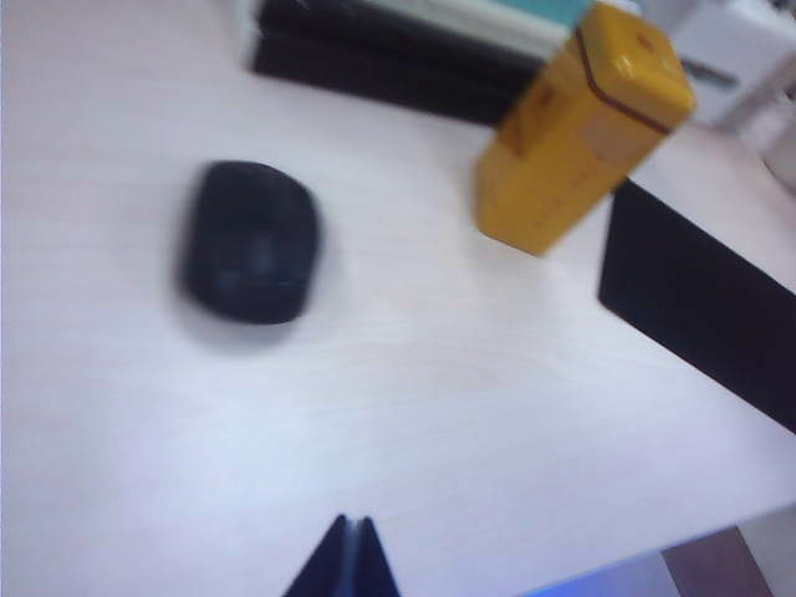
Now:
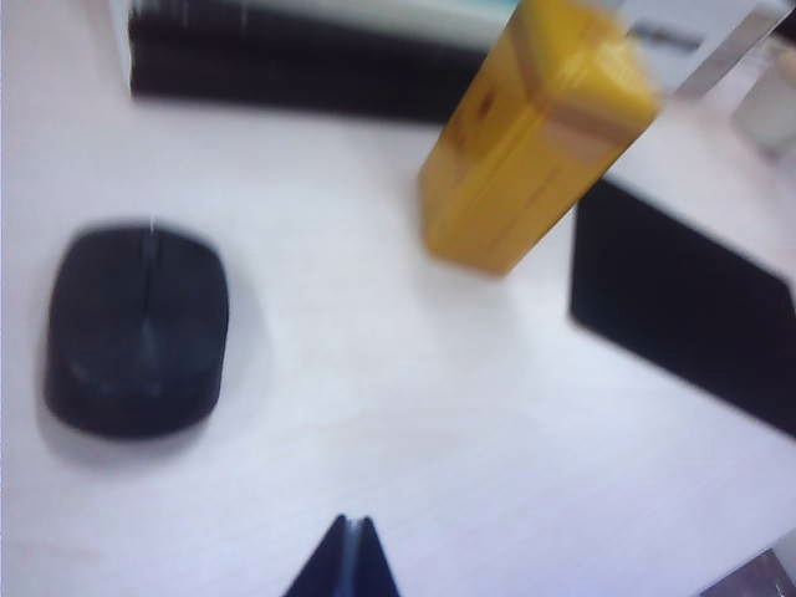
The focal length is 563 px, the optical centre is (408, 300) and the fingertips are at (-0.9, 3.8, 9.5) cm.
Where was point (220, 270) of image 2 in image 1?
[317, 209]
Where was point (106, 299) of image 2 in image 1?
[237, 210]
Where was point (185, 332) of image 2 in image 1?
[290, 246]
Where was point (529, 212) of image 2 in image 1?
[572, 193]
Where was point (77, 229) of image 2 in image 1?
[206, 162]
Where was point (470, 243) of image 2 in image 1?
[517, 220]
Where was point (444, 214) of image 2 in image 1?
[497, 194]
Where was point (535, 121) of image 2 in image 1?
[586, 114]
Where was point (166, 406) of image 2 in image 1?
[270, 300]
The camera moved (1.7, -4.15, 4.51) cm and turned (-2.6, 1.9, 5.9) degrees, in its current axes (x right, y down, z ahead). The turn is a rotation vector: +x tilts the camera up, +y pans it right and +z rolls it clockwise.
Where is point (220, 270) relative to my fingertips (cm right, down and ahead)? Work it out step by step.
Same point in image 1: (317, 209)
Lens distortion: small
With the camera's turn undone = (317, 209) rotated by (2.6, -1.9, -5.9) degrees = (287, 193)
Parallax in y = 193 - 270 = -77 px
Pixels from centre = 193 - 300 = -107 px
Depth = (focal length * move down - pixels from centre * move ahead) / parallax = (563 * (-4.15) - (-107) * 4.51) / (-77) = (-2336.45 - (-482.57)) / (-77) = -1853.88 / (-77) = 24.1 cm
Right of the camera = (x - centre x) * depth / focal length = (220 - 408) * 24.1 / 563 = -8.0 cm
Down from the camera = (y - centre y) * depth / focal length = (270 - 300) * 24.1 / 563 = -1.3 cm
From the fingertips = (right, down, depth) - fingertips = (-8.0, -1.3, 24.1) - (-0.9, 3.8, 9.5) = (-7.1, -5.1, 14.6) cm
Would closing now pinch that exact spot? no
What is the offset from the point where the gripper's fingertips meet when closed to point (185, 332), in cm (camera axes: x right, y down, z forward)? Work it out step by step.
Same point in image 1: (290, 246)
Lens distortion: small
With the camera's turn undone = (290, 246) rotated by (2.6, -1.9, -5.9) degrees = (263, 233)
Parallax in y = 233 - 332 = -99 px
Pixels from centre = 233 - 300 = -67 px
Depth = (focal length * move down - pixels from centre * move ahead) / parallax = (563 * (-4.15) - (-67) * 4.51) / (-99) = (-2336.45 - (-302.17)) / (-99) = -2034.28 / (-99) = 20.5 cm
Right of the camera = (x - centre x) * depth / focal length = (185 - 408) * 20.5 / 563 = -8.1 cm
Down from the camera = (y - centre y) * depth / focal length = (332 - 300) * 20.5 / 563 = 1.2 cm
From the fingertips = (right, down, depth) - fingertips = (-8.1, 1.2, 20.5) - (-0.9, 3.8, 9.5) = (-7.2, -2.6, 11.0) cm
Would closing now pinch that exact spot? no
